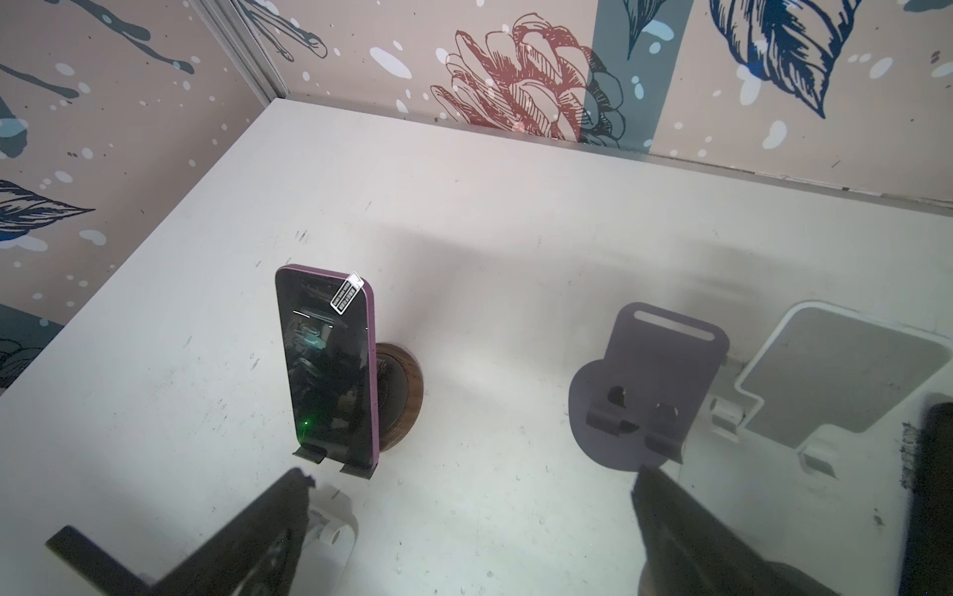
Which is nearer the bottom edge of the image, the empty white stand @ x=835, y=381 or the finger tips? the finger tips
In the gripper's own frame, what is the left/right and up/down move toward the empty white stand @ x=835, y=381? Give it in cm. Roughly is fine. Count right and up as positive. +20, -3
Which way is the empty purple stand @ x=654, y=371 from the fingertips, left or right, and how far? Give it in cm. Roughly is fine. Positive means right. +11
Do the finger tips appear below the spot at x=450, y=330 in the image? yes
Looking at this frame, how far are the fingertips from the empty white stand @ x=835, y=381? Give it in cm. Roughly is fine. 21
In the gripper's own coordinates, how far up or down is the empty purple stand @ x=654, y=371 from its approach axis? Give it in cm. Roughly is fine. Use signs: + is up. -4
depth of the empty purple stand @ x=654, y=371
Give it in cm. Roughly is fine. 20
